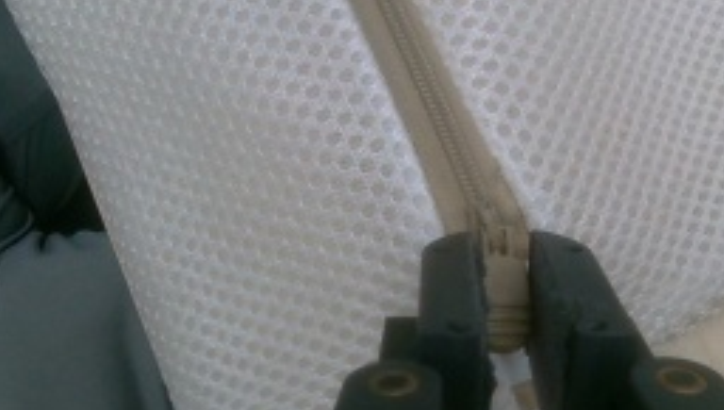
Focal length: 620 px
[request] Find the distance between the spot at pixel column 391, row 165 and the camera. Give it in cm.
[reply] 10.8 cm
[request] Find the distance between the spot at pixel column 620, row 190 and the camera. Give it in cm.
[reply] 12.2 cm
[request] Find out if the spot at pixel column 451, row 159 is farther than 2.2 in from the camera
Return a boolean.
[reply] true
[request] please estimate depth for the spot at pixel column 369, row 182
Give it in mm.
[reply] 108 mm
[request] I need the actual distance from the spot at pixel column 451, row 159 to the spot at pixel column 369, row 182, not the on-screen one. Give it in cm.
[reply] 1.6 cm
